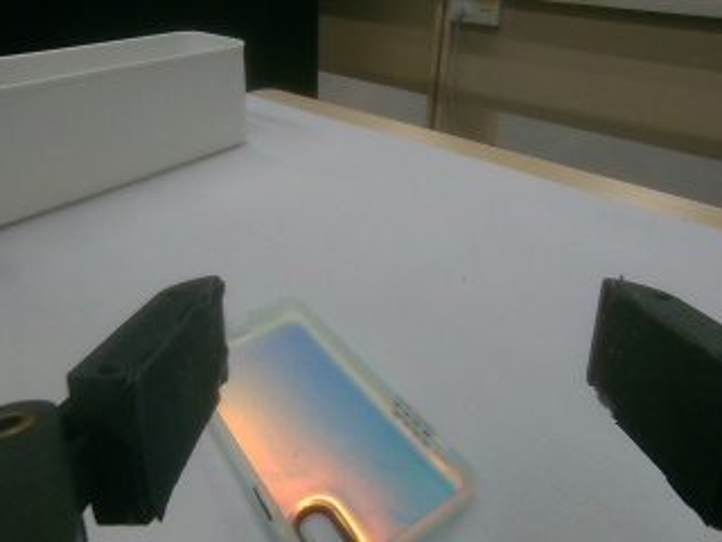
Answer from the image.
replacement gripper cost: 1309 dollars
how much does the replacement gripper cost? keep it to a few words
1309 dollars
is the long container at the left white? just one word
yes
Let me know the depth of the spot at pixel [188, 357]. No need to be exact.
Approx. 8cm
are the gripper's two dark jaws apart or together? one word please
apart
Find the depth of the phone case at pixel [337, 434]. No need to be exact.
Approx. 22cm
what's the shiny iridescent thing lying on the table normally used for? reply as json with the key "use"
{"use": "protecting a phone"}
